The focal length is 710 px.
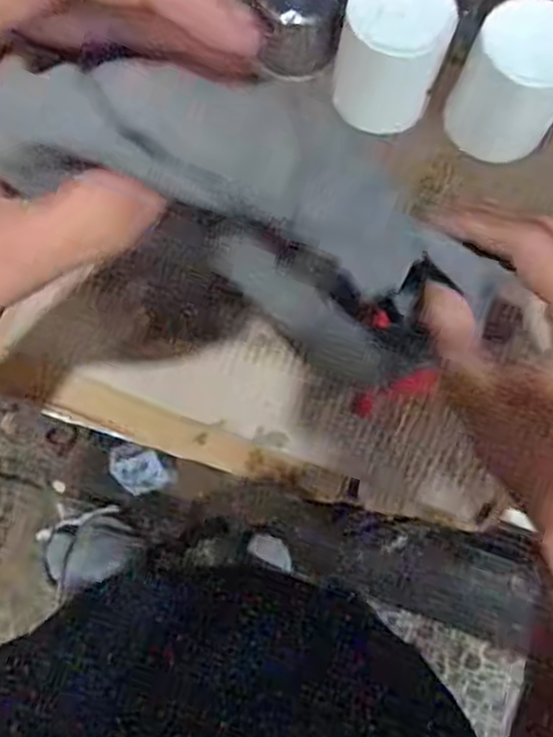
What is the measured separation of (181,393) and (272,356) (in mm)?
72

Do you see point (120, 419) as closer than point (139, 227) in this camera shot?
No

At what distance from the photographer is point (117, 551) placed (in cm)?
49.8

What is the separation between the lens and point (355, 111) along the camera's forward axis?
54.6 cm

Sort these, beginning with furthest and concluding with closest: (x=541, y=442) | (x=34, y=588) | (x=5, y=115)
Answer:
(x=34, y=588)
(x=541, y=442)
(x=5, y=115)

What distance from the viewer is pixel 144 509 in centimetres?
50.6

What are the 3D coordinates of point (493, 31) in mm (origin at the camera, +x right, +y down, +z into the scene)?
(146, -228, 483)

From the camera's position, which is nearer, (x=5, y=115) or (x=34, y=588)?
(x=5, y=115)

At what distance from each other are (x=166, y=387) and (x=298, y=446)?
10.2 centimetres

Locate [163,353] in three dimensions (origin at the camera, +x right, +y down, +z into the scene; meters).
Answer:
(-0.082, -0.010, 0.505)

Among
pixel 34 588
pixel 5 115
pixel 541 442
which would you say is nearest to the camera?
pixel 5 115

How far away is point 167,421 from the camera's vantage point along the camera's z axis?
0.51 m

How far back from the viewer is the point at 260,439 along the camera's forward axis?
50.0 centimetres

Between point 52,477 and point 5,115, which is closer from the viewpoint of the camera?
point 5,115

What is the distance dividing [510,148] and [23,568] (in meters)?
0.46

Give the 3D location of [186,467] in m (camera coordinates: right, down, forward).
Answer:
(-0.066, 0.071, 0.512)

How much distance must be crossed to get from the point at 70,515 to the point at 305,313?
215 mm

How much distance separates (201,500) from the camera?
51.1 cm

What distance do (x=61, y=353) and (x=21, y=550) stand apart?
0.14 meters

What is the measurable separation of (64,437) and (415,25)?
38.0cm

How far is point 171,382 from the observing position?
20.00 inches

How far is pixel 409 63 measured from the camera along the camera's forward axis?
0.52 metres

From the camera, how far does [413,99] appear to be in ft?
1.75
